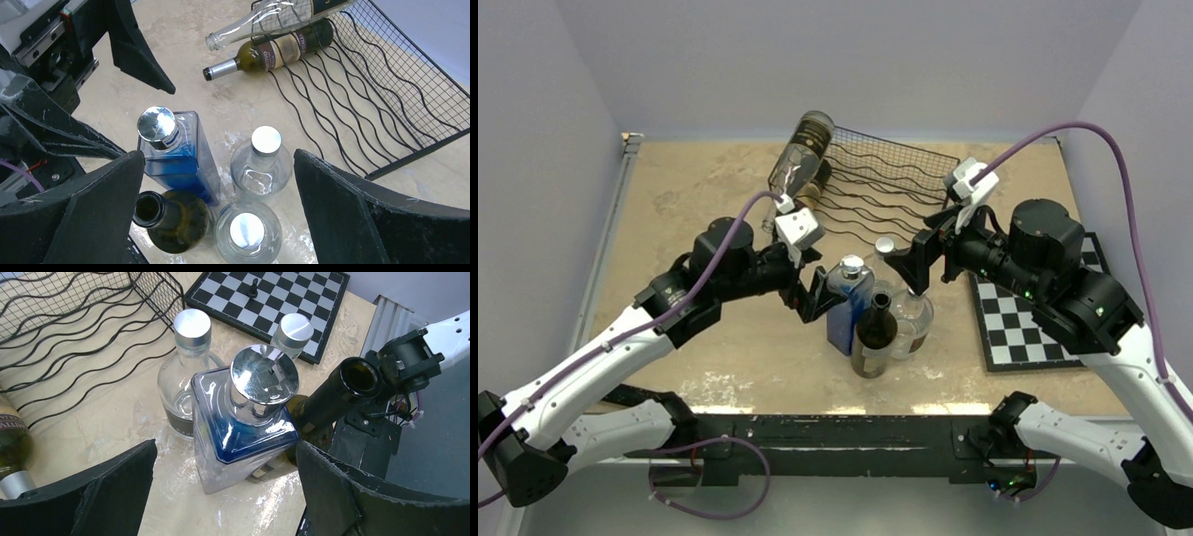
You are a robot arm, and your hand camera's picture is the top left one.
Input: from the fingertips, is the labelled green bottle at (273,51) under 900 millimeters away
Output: yep
